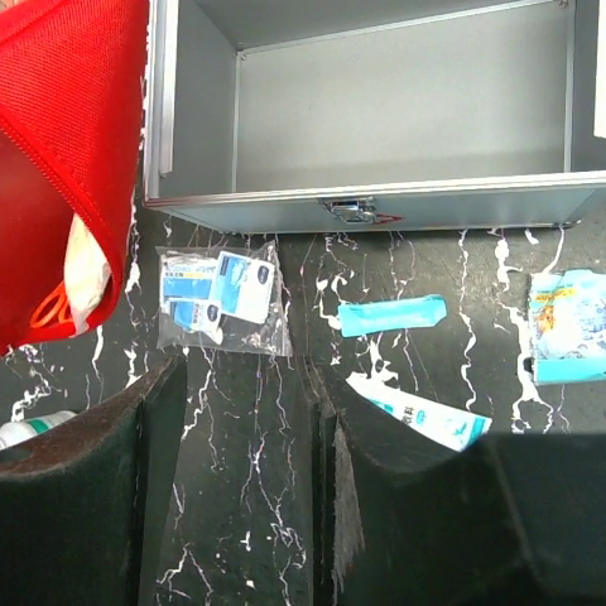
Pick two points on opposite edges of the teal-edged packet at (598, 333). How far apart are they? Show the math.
Physical size ≈ 6.5 cm
Opposite edges: (596, 273), (600, 379)
Size in the image = √((600 − 596)² + (379 − 273)²) = 106 px
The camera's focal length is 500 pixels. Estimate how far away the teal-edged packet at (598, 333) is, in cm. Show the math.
Distance from the camera = focal length × physical size / size in the image = 500 × 6.5 / 106 = 30.7 cm
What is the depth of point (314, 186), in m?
0.381
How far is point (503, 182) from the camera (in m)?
0.229
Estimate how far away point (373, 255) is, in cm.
36.8
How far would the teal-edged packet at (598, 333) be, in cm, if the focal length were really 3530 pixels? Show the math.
Distance from the camera = focal length × physical size / size in the image = 3530 × 6.5 / 106 = 216.5 cm
